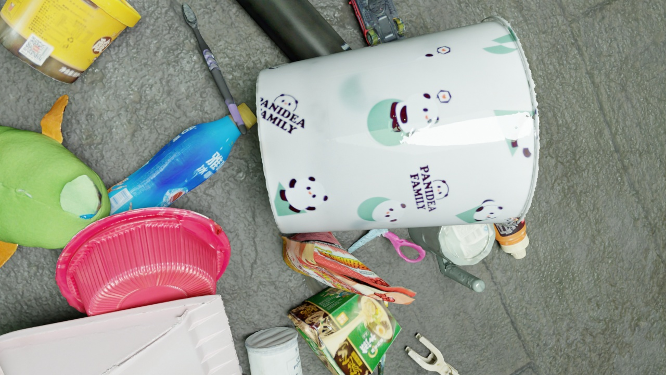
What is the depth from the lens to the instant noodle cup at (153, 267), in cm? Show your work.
Edge pixels: (55, 275), (230, 244)
Actual size across the line of sight: about 20.4 cm
Apparent size = sqrt((230 - 55)^2 + (275 - 244)^2) = 178 px
Focal length: about 480 px
Distance from the camera = focal length * actual size / apparent size = 480 * 20.4 / 178 = 55.0 cm
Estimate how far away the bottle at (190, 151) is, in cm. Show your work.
Edge pixels: (111, 214), (251, 110)
Actual size across the line of sight: about 21.6 cm
Apparent size = sqrt((251 - 111)^2 + (214 - 110)^2) = 174 px
Distance from the camera = focal length * actual size / apparent size = 480 * 21.6 / 174 = 59.6 cm
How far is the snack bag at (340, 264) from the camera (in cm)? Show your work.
Edge pixels: (281, 236), (416, 294)
Actual size across the line of sight: about 17.4 cm
Apparent size = sqrt((416 - 281)^2 + (294 - 236)^2) = 147 px
Distance from the camera = focal length * actual size / apparent size = 480 * 17.4 / 147 = 56.8 cm
